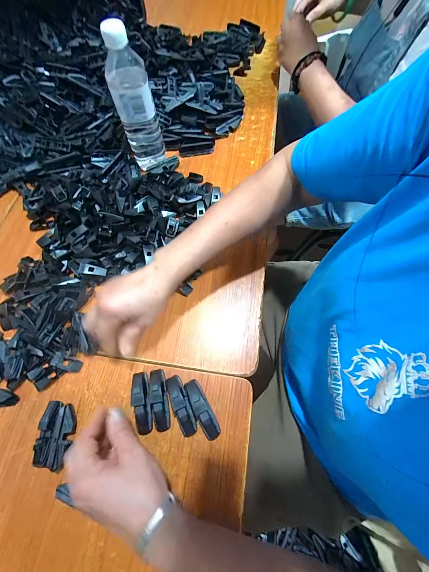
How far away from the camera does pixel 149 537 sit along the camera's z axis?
208 millimetres

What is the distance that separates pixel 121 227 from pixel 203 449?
1.160 ft

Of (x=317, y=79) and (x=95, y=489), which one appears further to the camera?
(x=317, y=79)

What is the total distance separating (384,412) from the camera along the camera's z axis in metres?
0.194

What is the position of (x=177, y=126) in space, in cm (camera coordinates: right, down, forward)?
(-8.2, -35.1, 53.3)

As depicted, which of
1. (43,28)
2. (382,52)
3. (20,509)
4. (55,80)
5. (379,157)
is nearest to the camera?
(379,157)

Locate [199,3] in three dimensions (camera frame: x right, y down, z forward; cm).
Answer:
(-5.6, -103.8, 88.9)

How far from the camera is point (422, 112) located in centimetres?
16.8

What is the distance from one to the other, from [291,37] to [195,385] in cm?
71.3

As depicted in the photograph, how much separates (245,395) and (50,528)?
0.900 feet

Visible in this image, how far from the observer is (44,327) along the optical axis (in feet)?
1.179

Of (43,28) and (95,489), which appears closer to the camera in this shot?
(95,489)

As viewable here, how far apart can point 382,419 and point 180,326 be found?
0.265 metres

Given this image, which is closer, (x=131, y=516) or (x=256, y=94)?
(x=131, y=516)

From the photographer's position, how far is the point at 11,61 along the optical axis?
0.559 meters

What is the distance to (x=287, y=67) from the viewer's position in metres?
0.555

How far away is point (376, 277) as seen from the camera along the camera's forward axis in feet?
0.690

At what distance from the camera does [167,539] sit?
0.679ft

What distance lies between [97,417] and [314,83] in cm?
69.6

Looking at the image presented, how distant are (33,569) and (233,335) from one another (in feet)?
1.145

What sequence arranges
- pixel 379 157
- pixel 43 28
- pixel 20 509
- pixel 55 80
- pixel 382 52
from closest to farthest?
pixel 379 157
pixel 20 509
pixel 382 52
pixel 55 80
pixel 43 28

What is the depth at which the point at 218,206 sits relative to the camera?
0.320 m

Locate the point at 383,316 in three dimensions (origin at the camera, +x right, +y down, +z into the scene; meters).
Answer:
(0.144, 0.026, 0.207)
